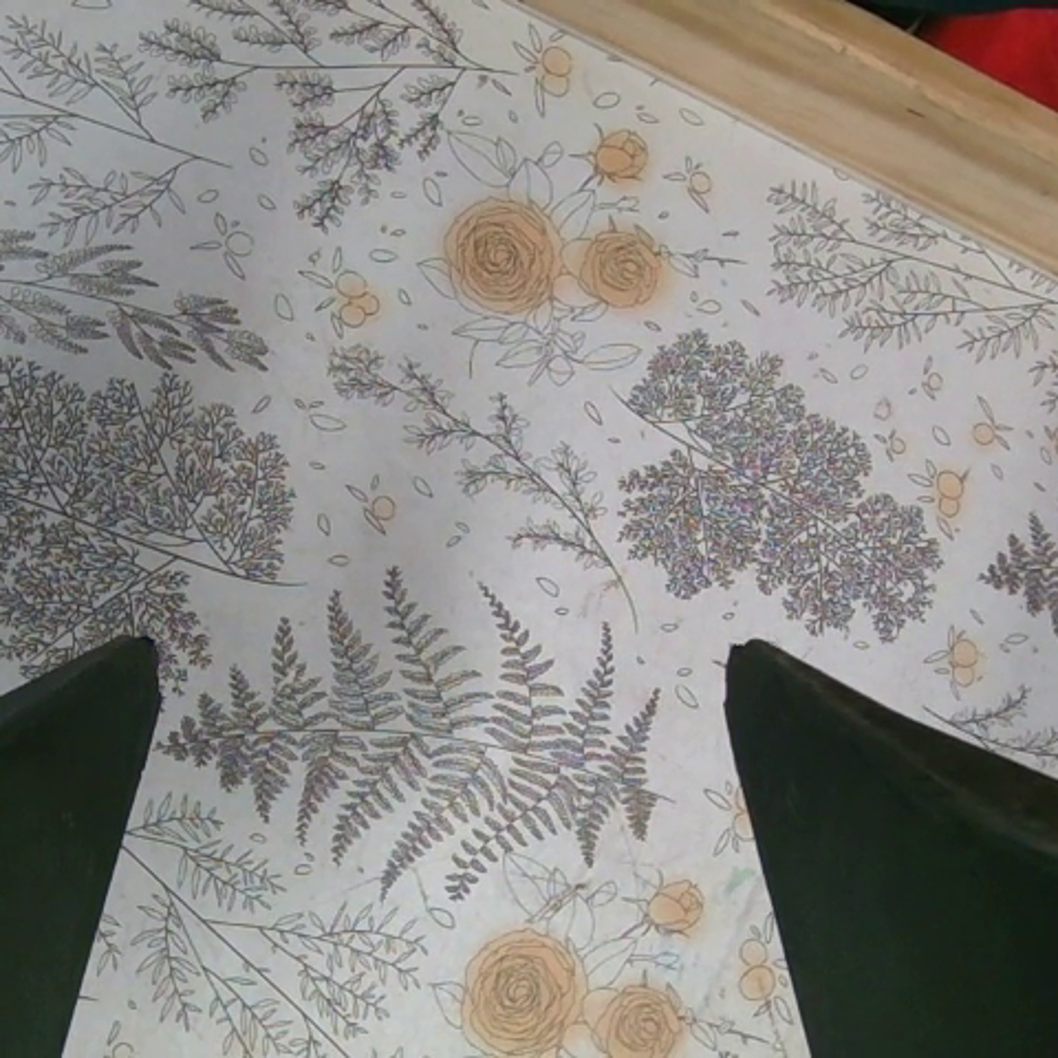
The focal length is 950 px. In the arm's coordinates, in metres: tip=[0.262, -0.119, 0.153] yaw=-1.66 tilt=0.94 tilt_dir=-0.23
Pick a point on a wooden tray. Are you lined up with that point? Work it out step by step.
Wooden tray: pixel (807, 67)
Where the gripper would land if lowered straight down: (359, 628)
Error right in the image ≈ 0.136 m
Error up in the image ≈ 0.175 m
Image right, in the arm's axes = (cos(yaw), sin(yaw)) = (cos(-1.66), sin(-1.66)) = (-0.089, -0.996)
Image up, in the arm's axes = (-sin(yaw), cos(yaw)) = (0.996, -0.089)
Move = error right × image right + error up × image up = 0.136 × (-0.089, -0.996) + 0.175 × (0.996, -0.089) = (0.162, -0.151) m
New position = tip + move = (0.262, -0.119) + (0.162, -0.151) = (0.424, -0.270) m
Distance to move = √(0.162² + (-0.151)²) = 0.221 m
Lined up (within 0.02 m)? 0.221 ≥ 0.02, so no
